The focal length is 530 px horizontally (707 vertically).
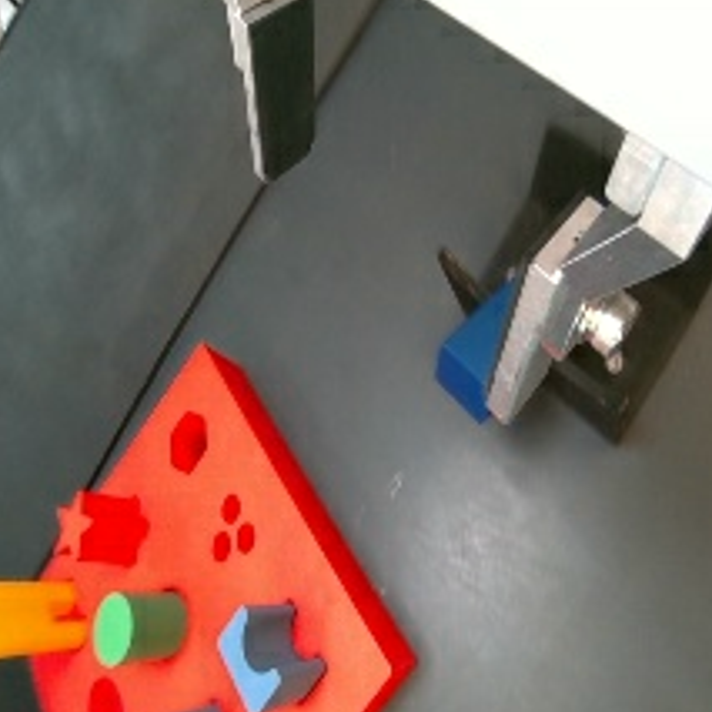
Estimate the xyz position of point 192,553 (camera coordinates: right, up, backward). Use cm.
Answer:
(-11.6, -10.5, -36.7)

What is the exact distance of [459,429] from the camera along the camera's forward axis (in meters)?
0.36

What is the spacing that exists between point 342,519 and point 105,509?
16.7 centimetres

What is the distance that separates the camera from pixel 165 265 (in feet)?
1.53

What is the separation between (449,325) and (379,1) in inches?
9.77

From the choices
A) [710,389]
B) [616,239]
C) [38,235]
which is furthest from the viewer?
[38,235]

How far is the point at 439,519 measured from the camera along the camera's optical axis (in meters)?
0.35

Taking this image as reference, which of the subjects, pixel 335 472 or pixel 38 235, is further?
pixel 38 235

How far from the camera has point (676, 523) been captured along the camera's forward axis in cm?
29.8

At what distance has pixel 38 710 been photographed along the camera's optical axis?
43.6 centimetres

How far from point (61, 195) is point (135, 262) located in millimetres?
70

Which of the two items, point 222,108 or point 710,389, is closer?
point 710,389

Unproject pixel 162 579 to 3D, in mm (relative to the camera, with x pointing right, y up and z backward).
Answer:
(-139, -121, -372)

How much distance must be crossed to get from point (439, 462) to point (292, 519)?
104 millimetres

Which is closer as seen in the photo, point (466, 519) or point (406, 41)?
point (466, 519)

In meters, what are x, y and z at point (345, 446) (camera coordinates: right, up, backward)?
(-0.008, -0.051, -0.393)

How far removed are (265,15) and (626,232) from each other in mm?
103

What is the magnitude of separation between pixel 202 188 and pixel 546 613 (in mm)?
369

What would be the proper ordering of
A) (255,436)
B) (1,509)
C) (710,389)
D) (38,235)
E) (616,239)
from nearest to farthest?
(616,239) → (710,389) → (255,436) → (38,235) → (1,509)

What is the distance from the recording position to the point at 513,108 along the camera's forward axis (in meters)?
0.40

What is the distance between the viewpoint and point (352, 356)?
0.41m

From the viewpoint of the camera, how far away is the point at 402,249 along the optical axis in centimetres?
41.0

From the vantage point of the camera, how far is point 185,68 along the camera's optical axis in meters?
0.44
